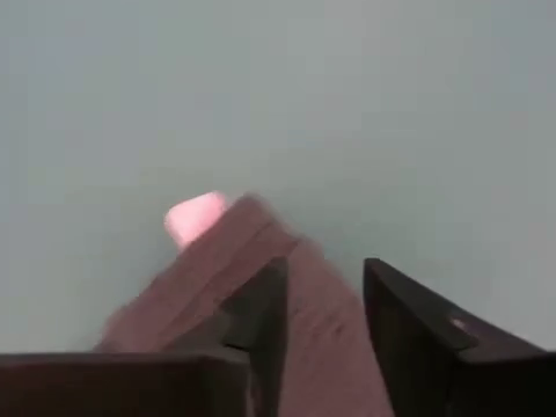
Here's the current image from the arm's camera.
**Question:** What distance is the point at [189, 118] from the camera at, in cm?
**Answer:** 18.4 cm

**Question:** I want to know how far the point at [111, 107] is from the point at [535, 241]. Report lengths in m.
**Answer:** 0.234 m

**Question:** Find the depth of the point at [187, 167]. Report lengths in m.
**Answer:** 0.180 m

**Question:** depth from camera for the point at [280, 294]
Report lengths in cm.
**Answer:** 8.5 cm

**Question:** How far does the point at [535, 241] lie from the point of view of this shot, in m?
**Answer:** 0.204 m

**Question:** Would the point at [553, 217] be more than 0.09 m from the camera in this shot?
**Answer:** yes

